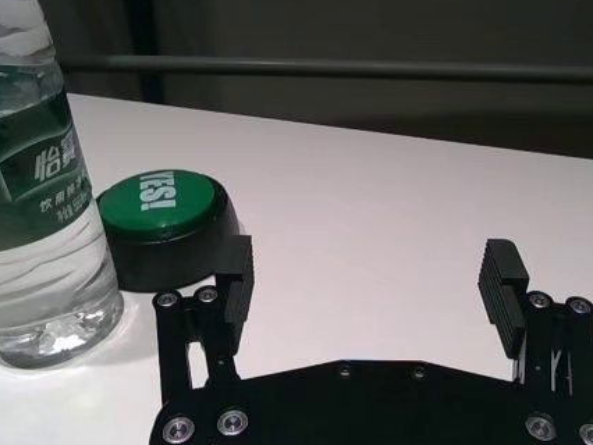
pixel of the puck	x=164, y=225
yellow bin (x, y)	Not in frame
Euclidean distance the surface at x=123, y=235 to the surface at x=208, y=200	4 cm
